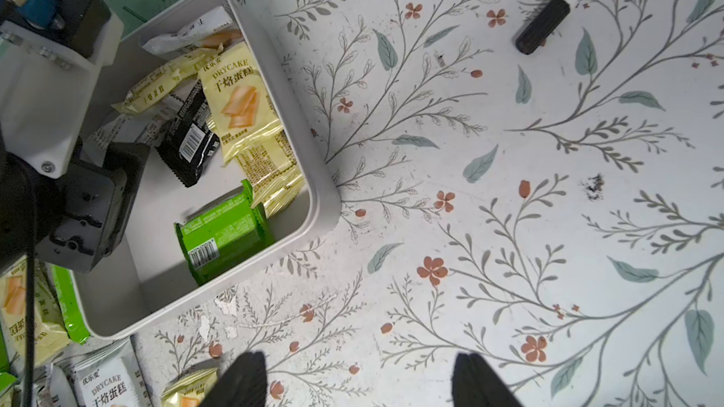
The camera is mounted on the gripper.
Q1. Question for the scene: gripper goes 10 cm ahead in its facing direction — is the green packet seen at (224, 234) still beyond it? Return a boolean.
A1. True

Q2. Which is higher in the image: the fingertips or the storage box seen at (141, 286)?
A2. The storage box seen at (141, 286).

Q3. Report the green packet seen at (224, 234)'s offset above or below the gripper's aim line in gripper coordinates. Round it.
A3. 8 cm down.

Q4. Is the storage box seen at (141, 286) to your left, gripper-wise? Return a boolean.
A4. True

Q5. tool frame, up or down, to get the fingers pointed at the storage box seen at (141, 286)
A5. Down.

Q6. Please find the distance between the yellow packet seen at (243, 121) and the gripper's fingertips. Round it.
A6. 20 cm.

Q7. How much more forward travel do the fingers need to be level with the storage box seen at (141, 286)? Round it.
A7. 17 cm.

